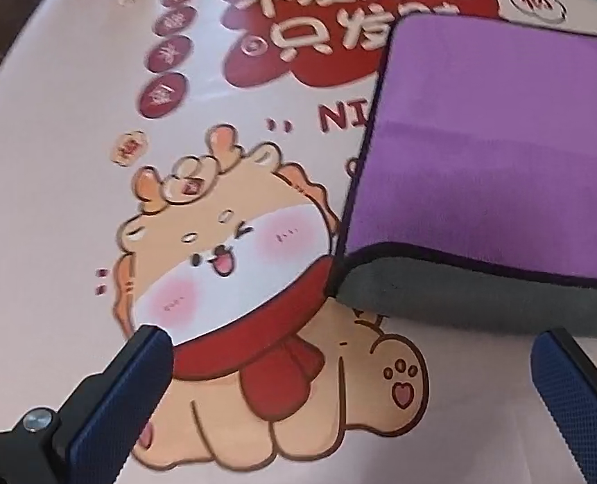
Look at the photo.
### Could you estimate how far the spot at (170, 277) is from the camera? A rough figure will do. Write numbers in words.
three hundred seven millimetres

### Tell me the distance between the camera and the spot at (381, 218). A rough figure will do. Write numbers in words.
three hundred millimetres

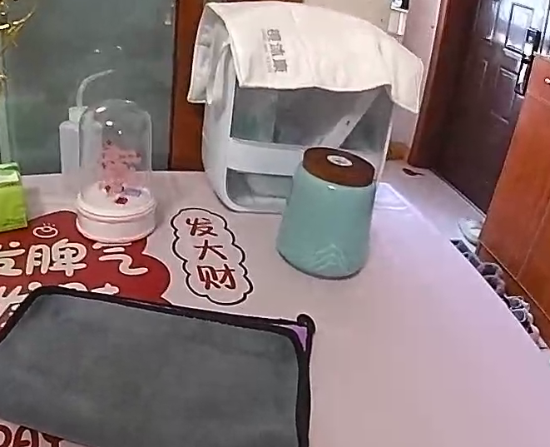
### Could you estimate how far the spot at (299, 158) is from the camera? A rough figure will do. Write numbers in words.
six hundred ninety-six millimetres

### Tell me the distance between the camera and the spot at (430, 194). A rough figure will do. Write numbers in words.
three thousand one hundred thirty-eight millimetres

